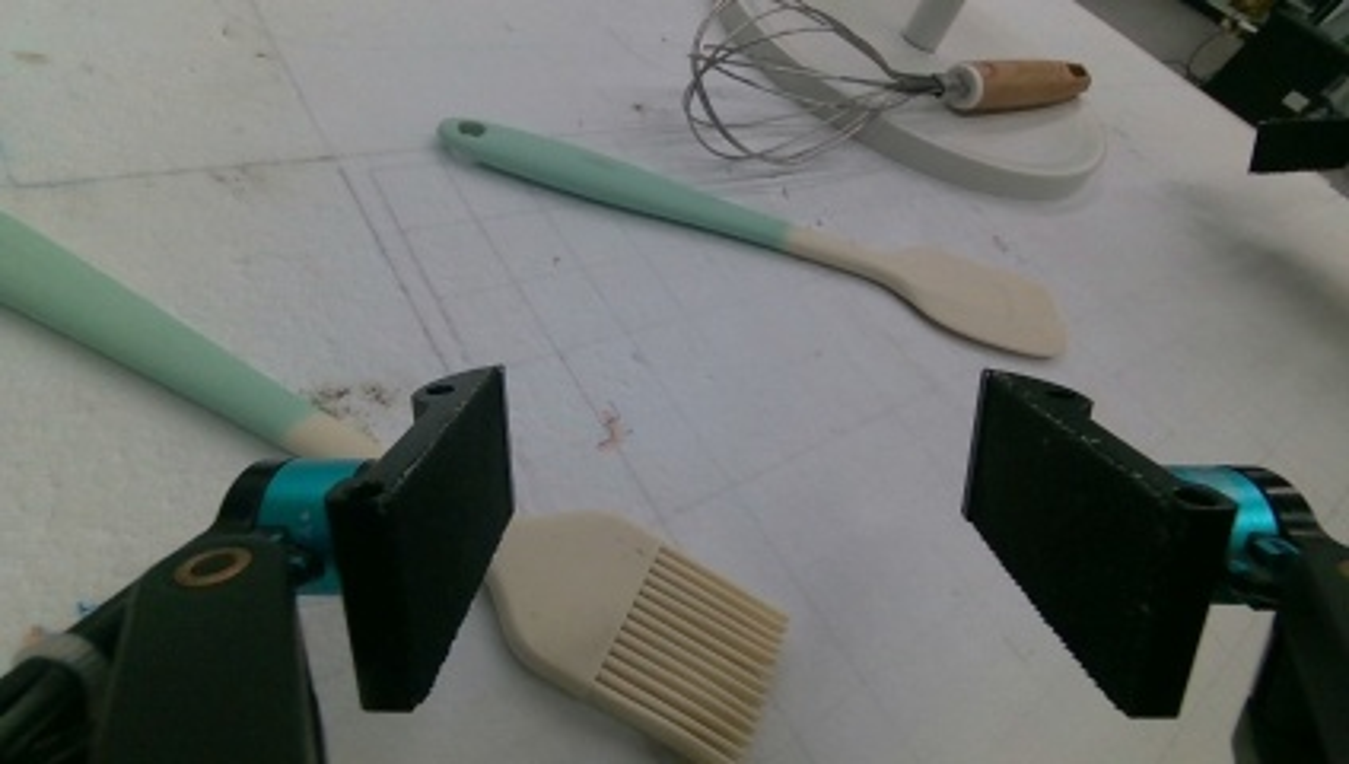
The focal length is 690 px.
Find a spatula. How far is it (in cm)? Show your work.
Location: (975, 297)
Opposite edges: (444, 123), (1063, 330)
Size in pixels = √((1063 − 444)² + (330 − 123)²) = 653 px
Physical size ≈ 21.2 cm
Distance from the camera = focal length × physical size ÷ size in pixels = 690 × 21.2 ÷ 653 = 22.4 cm
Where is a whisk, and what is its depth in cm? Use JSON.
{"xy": [752, 77], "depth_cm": 28.3}
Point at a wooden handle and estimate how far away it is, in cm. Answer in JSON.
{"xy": [1010, 87], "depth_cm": 30.8}
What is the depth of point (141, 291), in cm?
13.9
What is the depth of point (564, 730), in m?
0.12
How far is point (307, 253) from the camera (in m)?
0.16
